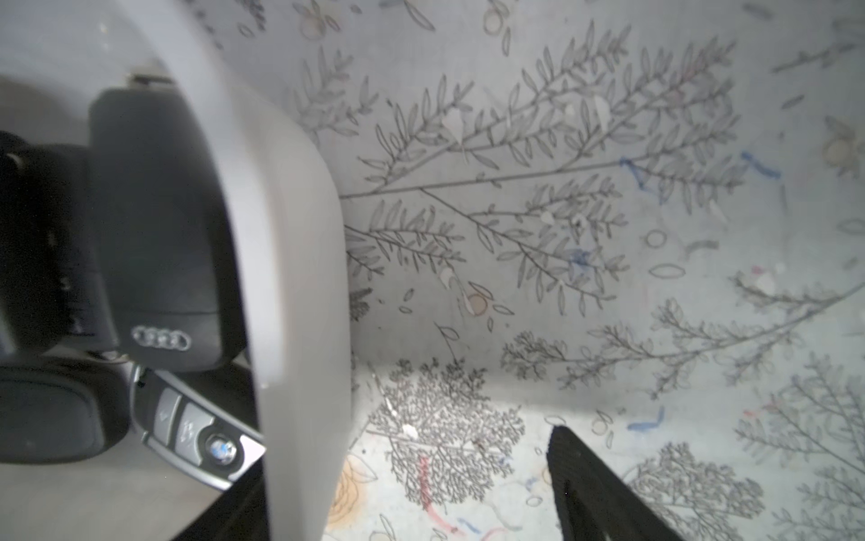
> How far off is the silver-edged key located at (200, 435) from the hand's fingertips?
That's about 7.8 centimeters.
